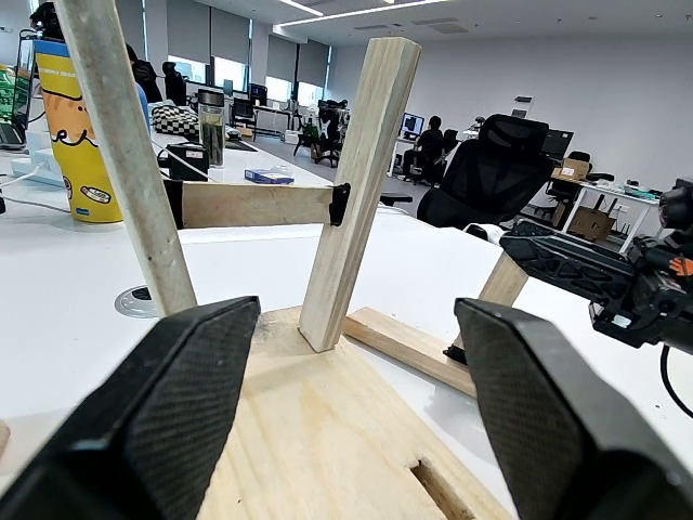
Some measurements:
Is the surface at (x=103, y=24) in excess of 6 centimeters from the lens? Yes.
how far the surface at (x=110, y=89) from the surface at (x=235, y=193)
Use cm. 6.8 centimeters.
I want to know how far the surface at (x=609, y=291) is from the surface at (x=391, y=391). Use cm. 15.3 centimeters.
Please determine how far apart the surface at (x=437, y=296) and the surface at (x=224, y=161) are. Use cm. 84.6 centimeters.
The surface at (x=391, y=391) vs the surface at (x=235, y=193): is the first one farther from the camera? Yes.
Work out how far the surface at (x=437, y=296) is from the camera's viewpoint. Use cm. 43.1 centimeters.
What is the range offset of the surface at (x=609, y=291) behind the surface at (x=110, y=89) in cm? 7.8 centimeters.
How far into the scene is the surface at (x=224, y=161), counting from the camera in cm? 99.4 centimeters.
